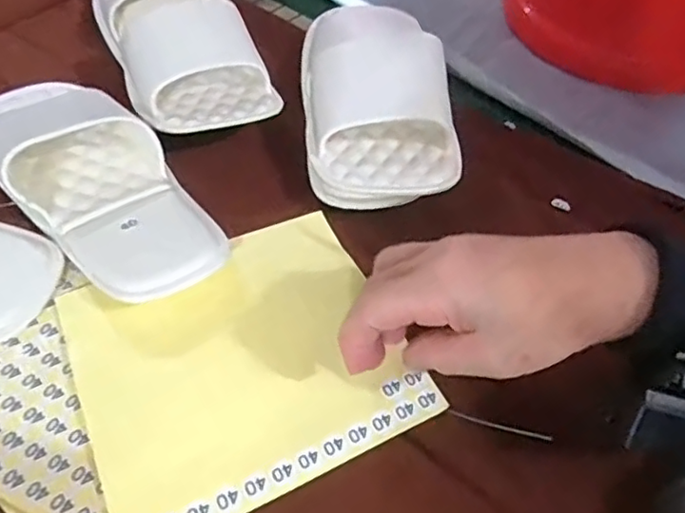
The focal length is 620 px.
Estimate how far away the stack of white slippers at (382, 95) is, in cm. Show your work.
Endpoints: (381, 5), (381, 209)
Physical size ≈ 15.4 cm
Apparent size = 209 − 5 = 204 px
Depth = focal length × physical size / apparent size = 620 × 15.4 / 204 = 46.8 cm
